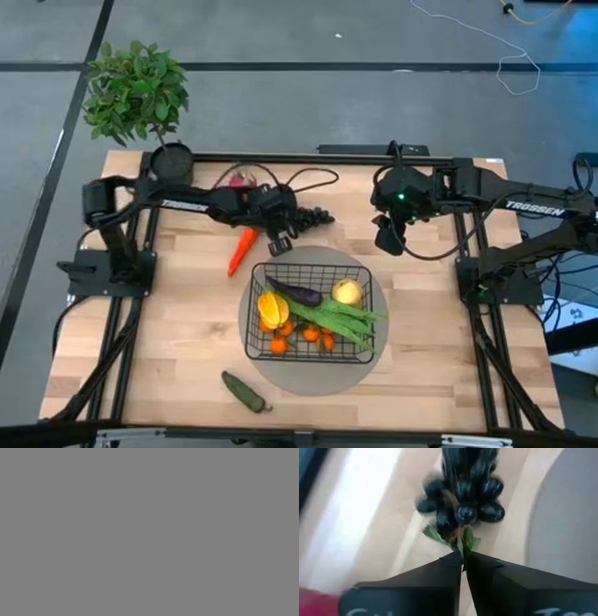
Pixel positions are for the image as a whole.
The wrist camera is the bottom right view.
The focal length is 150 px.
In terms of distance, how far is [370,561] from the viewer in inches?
7.27

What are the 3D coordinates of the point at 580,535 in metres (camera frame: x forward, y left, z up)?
(0.150, -0.131, -0.002)

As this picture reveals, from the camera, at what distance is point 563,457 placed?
0.166 m

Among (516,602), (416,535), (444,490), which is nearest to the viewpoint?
(516,602)

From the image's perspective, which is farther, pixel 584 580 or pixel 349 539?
pixel 349 539

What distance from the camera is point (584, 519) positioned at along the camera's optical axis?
15.2 cm

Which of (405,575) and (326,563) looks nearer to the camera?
(405,575)

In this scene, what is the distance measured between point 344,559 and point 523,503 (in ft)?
0.744

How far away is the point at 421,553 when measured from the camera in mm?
175

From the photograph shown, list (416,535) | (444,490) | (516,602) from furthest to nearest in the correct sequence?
(416,535), (444,490), (516,602)

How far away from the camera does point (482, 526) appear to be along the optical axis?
16.8cm

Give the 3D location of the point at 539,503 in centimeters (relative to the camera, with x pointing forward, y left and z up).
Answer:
(16.2, -9.7, 3.2)

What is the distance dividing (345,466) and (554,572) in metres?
0.297

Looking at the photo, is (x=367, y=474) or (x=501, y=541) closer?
(x=501, y=541)

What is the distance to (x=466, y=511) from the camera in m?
0.119

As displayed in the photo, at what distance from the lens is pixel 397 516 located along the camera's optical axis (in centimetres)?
18.8

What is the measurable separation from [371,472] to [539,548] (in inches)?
9.02

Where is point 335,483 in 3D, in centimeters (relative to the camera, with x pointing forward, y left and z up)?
(21.4, 16.4, 7.1)

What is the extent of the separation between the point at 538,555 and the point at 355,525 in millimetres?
221

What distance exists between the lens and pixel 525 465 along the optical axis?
171mm

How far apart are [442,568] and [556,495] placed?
0.535 feet

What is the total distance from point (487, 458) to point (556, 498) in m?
0.093

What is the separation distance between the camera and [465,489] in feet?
0.412
